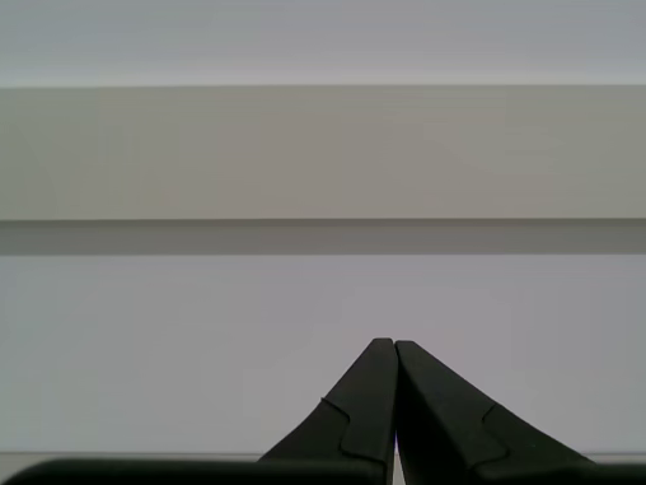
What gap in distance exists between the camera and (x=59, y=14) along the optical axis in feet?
1.468

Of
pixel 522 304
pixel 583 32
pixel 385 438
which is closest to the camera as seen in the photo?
pixel 385 438

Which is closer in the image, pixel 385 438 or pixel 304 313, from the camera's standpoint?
pixel 385 438

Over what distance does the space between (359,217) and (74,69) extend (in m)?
0.288

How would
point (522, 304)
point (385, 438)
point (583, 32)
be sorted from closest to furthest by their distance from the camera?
point (385, 438) → point (583, 32) → point (522, 304)

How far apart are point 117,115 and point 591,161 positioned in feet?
1.425

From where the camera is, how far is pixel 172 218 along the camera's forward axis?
0.480 metres

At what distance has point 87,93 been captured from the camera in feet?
1.492

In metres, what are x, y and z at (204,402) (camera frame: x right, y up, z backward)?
(-0.137, -0.185, -0.563)

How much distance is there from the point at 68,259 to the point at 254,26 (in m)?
0.310

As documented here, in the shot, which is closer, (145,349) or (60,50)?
(60,50)

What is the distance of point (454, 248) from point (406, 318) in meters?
0.091

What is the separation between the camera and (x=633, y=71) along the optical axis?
0.426m

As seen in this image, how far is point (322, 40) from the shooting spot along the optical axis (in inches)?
17.26

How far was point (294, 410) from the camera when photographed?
0.556 m

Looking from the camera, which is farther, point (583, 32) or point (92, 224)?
point (92, 224)

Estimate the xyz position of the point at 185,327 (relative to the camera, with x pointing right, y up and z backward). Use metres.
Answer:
(-0.151, -0.094, -0.544)

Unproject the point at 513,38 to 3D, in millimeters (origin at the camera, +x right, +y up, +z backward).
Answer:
(166, 177, -427)

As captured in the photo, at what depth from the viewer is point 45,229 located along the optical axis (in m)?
0.529

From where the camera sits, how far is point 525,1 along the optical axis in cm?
42.0

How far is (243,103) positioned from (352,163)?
0.111 meters

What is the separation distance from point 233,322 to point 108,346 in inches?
5.74

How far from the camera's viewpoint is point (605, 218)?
0.455 m
